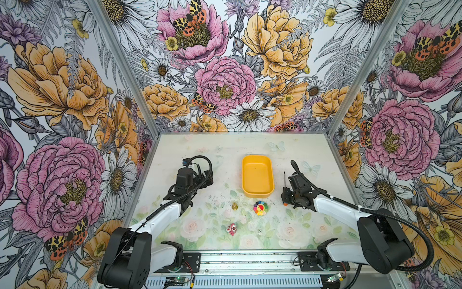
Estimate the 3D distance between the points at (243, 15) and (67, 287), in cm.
120.3
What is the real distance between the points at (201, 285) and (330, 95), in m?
1.142
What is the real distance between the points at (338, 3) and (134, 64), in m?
0.961
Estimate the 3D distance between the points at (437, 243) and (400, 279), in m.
0.228
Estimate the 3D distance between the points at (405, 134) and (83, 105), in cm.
124.6
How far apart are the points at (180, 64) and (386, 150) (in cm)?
105.7
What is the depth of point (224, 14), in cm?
77.0
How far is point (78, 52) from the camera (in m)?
0.655
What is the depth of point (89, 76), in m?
0.703
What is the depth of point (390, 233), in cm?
47.2
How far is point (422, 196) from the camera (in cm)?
66.5
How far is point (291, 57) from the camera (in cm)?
90.7
